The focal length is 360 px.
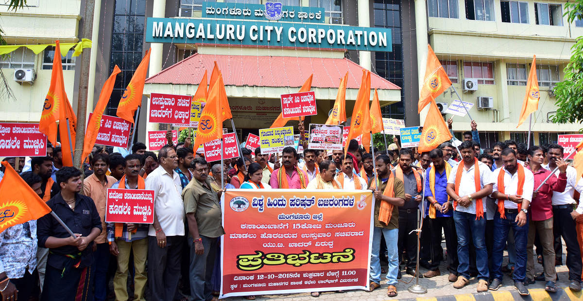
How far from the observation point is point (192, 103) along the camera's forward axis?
8477mm

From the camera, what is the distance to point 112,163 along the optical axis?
4.95m

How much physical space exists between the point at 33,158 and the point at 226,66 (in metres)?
11.2

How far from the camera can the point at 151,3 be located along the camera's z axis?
1897 centimetres

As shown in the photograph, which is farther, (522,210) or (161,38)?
(161,38)

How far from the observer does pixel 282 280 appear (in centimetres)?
505

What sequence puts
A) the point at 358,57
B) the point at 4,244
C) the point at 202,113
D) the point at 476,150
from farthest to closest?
the point at 358,57
the point at 476,150
the point at 202,113
the point at 4,244

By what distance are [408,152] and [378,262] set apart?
5.97ft

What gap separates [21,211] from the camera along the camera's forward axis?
332 cm

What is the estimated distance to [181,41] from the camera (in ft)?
53.4

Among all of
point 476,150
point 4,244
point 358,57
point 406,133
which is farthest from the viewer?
point 358,57

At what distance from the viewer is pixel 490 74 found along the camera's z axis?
21.1 meters

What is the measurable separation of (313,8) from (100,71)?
11.2m

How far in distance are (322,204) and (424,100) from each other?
3315 millimetres

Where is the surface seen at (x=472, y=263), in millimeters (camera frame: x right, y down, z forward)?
(2859, 1781, 5633)

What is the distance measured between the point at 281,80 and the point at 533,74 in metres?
9.45

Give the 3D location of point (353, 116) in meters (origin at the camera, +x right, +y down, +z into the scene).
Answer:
(1.13, -0.62, 6.45)

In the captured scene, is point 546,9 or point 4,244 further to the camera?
point 546,9

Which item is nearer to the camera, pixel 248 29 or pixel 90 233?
pixel 90 233

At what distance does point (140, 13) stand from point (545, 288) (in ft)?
66.5

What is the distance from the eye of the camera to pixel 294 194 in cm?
511

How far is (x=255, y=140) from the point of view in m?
9.55

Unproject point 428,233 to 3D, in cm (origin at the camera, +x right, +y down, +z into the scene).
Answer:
(241, 145, 625)
